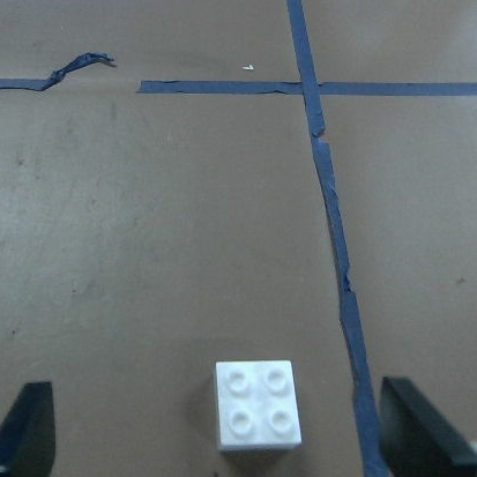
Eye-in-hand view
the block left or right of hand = Right
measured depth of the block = 0.217m
